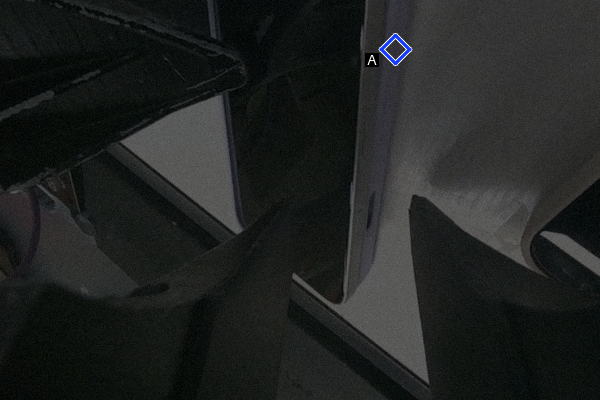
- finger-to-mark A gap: 54 mm.
